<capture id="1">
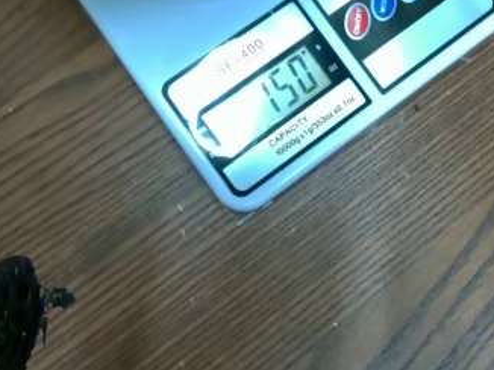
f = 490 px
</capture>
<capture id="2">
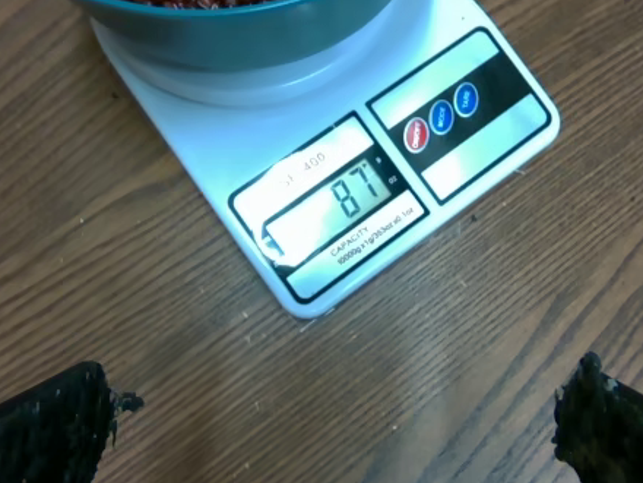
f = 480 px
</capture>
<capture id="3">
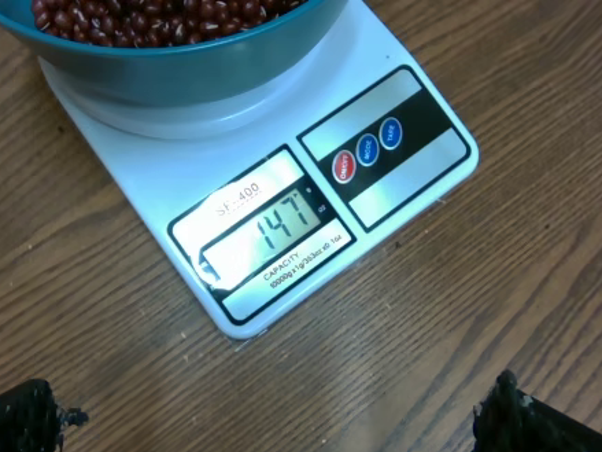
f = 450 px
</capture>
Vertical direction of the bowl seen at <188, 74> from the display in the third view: up
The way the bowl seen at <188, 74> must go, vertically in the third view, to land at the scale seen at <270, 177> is down.
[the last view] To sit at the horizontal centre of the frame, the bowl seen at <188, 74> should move right.
